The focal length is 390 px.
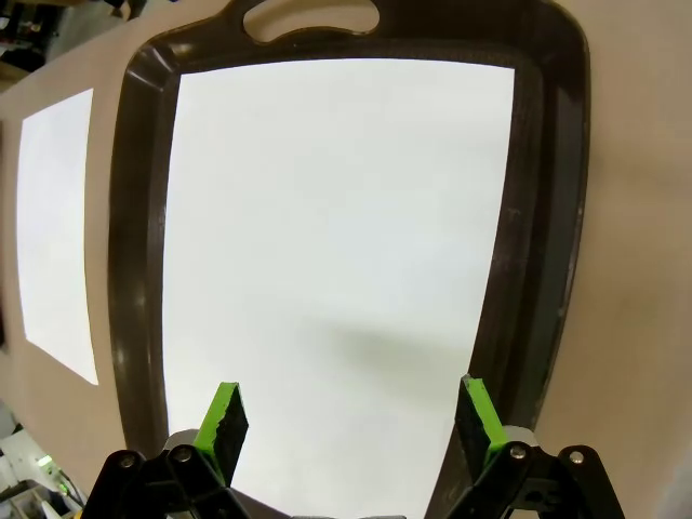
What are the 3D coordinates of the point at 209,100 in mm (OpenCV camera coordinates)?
(-88, -109, 221)

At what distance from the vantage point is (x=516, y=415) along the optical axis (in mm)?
166

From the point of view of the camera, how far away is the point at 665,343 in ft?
0.47

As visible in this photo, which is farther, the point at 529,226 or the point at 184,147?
the point at 184,147

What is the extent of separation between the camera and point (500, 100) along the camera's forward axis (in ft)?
0.52

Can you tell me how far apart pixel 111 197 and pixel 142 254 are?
4.9 cm

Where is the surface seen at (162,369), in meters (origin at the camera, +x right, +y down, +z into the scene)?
(-0.143, 0.076, 0.271)

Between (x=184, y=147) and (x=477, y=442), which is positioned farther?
(x=184, y=147)

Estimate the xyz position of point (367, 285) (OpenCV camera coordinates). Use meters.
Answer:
(0.010, 0.007, 0.197)

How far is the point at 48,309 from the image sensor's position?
1.186 feet

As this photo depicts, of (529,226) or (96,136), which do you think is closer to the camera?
(529,226)

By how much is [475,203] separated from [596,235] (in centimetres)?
6.0

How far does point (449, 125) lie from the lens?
0.559 ft

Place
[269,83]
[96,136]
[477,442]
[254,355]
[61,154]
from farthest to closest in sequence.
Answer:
[61,154] → [96,136] → [254,355] → [269,83] → [477,442]

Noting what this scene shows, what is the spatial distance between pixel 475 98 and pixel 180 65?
0.639ft

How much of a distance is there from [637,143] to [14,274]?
665 millimetres

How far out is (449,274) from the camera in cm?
18.0

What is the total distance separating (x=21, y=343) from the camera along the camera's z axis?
42.7 centimetres

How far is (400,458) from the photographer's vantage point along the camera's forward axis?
203 mm

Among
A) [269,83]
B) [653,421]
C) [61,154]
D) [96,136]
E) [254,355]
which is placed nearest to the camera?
[653,421]

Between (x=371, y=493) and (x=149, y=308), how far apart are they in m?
0.20

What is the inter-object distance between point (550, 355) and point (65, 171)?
431 mm

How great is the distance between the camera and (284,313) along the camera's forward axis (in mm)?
219
